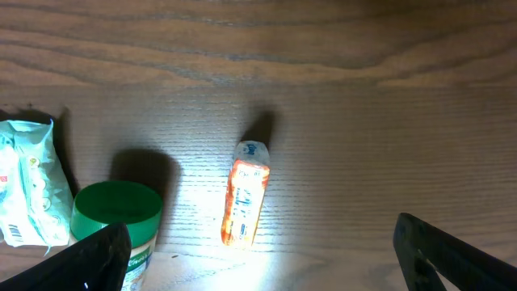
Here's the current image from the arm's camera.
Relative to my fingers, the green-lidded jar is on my left.
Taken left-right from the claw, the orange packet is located 0.6 centimetres left.
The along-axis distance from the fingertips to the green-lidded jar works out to 10.0 centimetres.
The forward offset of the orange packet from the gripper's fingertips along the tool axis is 8.8 centimetres.
